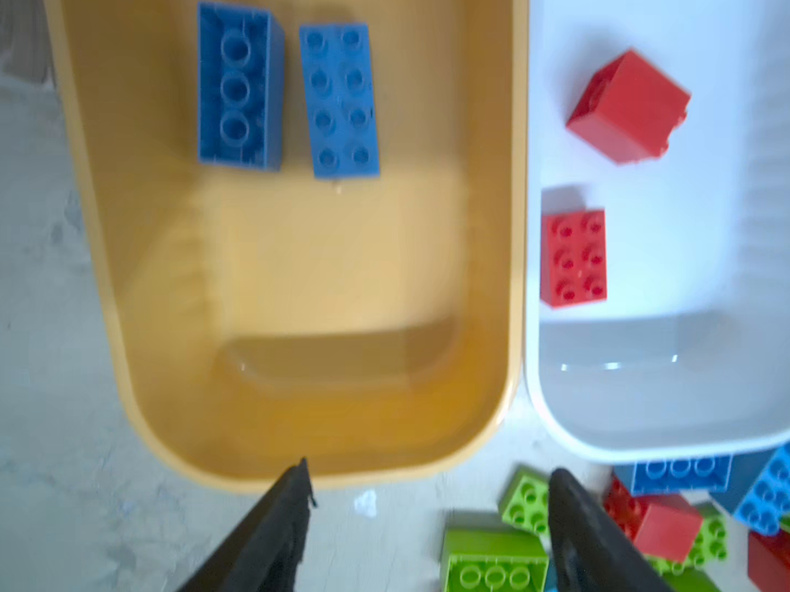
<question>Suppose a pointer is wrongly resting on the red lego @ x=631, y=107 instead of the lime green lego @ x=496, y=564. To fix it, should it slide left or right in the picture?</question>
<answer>Left</answer>
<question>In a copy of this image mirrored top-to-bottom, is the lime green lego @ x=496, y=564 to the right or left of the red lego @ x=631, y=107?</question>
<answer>Left</answer>
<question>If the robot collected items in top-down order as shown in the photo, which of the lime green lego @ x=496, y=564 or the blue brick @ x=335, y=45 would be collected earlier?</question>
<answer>The blue brick</answer>
